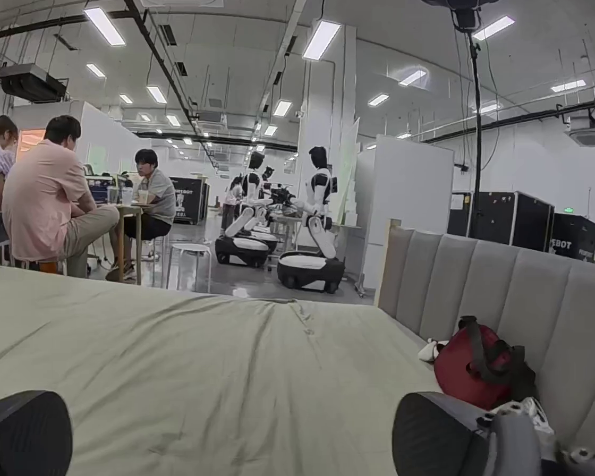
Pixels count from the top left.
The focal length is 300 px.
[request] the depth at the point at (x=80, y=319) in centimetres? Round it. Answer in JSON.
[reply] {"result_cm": 64}
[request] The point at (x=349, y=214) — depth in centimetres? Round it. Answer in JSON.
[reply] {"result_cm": 329}
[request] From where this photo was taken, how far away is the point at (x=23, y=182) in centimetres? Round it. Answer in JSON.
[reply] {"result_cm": 106}
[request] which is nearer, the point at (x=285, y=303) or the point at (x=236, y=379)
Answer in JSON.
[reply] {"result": "point at (x=236, y=379)"}
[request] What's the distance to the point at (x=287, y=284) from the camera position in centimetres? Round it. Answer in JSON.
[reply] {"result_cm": 316}
